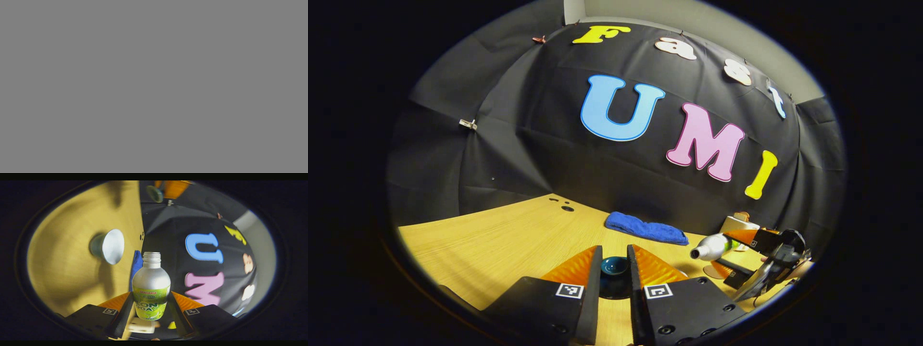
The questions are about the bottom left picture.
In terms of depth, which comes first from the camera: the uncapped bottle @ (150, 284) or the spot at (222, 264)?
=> the uncapped bottle @ (150, 284)
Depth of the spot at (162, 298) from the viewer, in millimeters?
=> ~117 millimeters
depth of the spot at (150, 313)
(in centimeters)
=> ~11.8 centimeters
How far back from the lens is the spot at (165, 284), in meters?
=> ~0.116 meters
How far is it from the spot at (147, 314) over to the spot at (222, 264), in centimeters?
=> ~68.4 centimeters
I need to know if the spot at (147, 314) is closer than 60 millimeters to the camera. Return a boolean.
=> false
